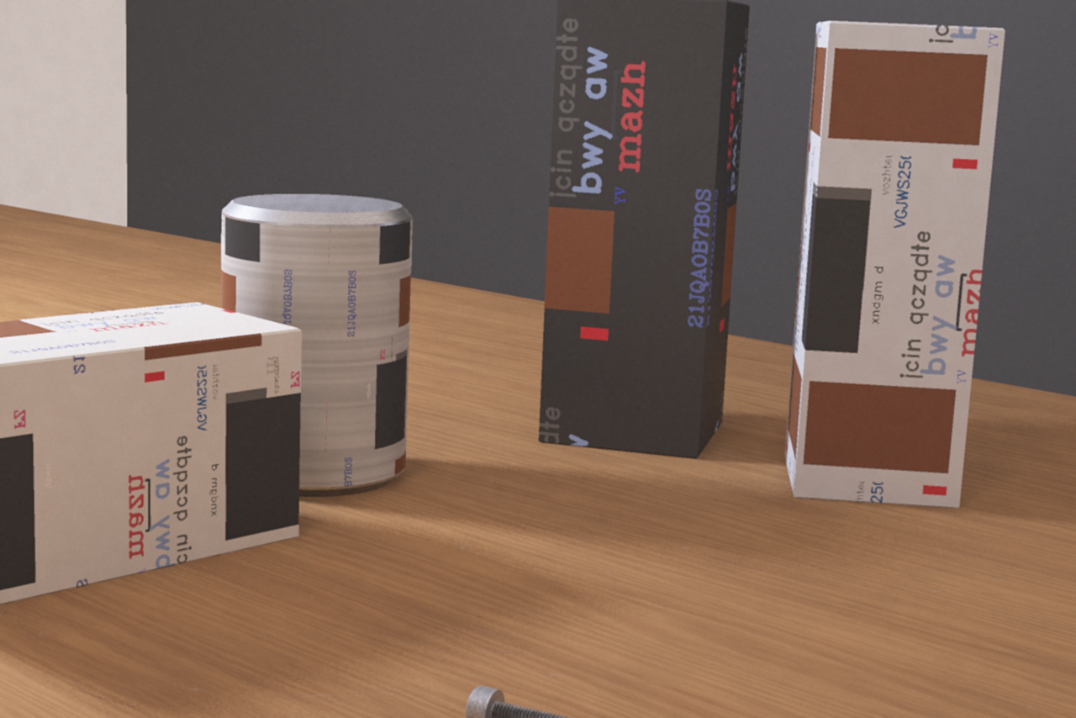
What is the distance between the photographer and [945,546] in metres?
0.61

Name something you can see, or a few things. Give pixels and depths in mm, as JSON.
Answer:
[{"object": "can", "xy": [341, 318], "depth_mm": 621}]

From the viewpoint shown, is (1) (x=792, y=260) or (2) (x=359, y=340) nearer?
(2) (x=359, y=340)

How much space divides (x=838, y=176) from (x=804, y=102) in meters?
0.64

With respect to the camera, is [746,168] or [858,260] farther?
[746,168]

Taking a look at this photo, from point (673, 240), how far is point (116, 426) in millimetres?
272

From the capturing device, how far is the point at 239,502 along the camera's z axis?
1.850ft

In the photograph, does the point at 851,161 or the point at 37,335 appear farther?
the point at 851,161

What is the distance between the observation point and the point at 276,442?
1.872ft

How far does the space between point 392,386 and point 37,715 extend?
241mm

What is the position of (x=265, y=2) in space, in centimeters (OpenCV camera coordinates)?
(-27.1, -35.4, 163.8)

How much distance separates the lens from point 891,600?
21.51 inches

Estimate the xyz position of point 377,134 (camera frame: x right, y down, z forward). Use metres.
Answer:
(-0.151, -0.211, 1.558)

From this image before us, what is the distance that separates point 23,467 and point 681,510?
0.832 ft

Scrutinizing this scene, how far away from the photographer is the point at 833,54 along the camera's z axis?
629mm

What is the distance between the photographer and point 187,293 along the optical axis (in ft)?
3.57

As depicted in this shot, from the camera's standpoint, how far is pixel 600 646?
19.47 inches

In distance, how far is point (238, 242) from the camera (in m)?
0.62
